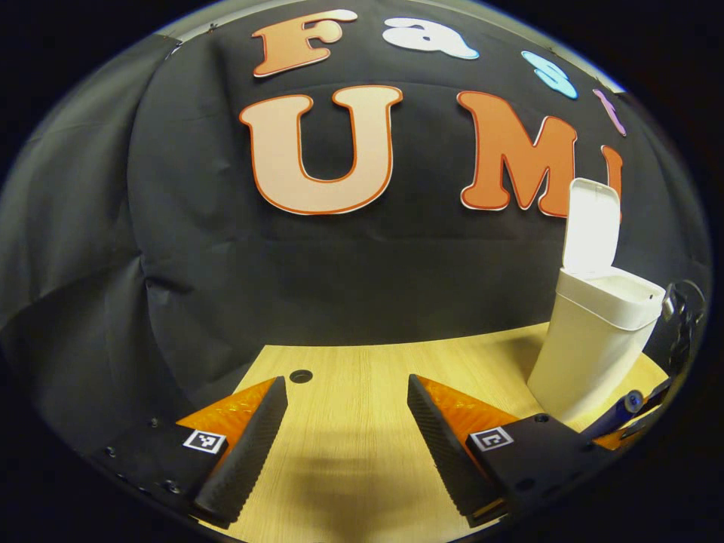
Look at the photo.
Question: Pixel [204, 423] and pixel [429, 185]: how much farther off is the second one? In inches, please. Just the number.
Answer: 15.2

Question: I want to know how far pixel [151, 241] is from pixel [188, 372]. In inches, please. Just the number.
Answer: 13.5

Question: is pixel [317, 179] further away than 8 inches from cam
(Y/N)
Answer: Y

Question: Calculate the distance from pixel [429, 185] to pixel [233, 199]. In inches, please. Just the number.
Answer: 16.1

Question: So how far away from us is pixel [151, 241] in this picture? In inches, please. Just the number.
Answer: 14.1

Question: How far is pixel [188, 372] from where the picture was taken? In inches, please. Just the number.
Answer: 15.6

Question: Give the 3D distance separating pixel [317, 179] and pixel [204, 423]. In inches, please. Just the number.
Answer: 18.1

